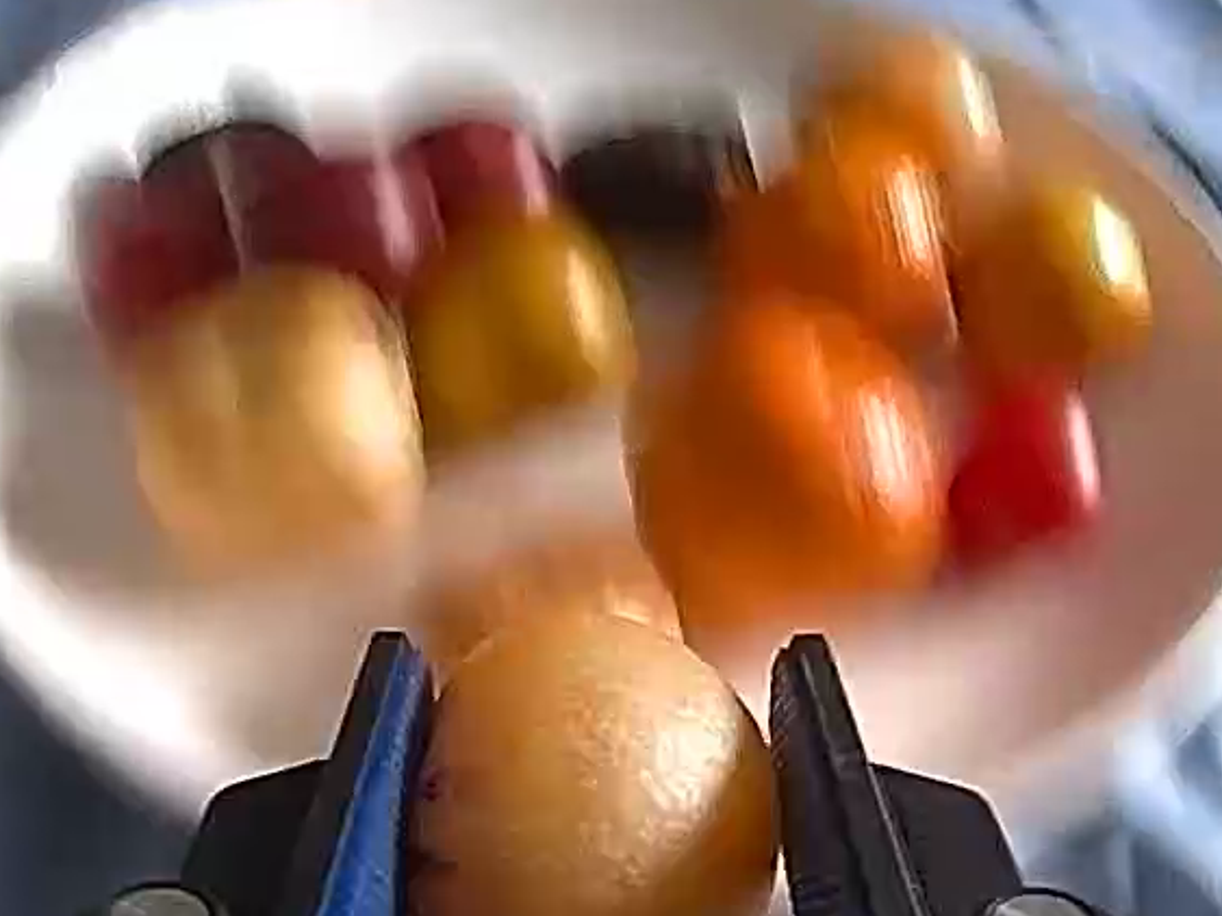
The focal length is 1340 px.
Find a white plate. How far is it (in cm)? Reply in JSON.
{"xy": [1001, 682], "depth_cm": 20.4}
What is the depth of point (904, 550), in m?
0.198
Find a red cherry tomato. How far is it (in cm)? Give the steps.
Position in the image: (1025, 478)
Endpoints: (1009, 385), (1030, 549)
Size in the image = √((1030 - 1009)² + (549 - 385)²) = 165 px
True size ≈ 2.8 cm
Distance = focal length × true size / size in the image = 1340 × 2.8 / 165 = 22.7 cm
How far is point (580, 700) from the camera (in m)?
0.110
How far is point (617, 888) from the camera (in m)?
0.101
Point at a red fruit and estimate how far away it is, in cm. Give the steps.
Position in the image: (361, 213)
Endpoints: (248, 195), (436, 239)
Size in the image = √((436 - 248)² + (239 - 195)²) = 193 px
True size ≈ 3.5 cm
Distance = focal length × true size / size in the image = 1340 × 3.5 / 193 = 24.3 cm
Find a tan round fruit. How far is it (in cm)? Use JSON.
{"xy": [591, 841], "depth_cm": 10.1}
